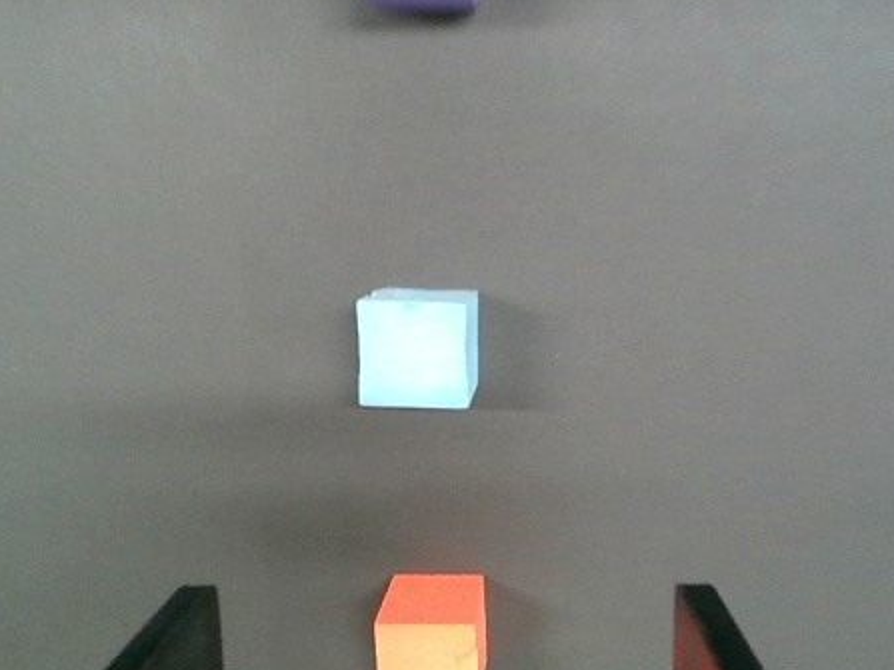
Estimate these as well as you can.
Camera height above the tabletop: 466 mm
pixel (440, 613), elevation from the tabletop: 43 mm
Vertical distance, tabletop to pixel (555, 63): 0 mm
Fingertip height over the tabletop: 317 mm
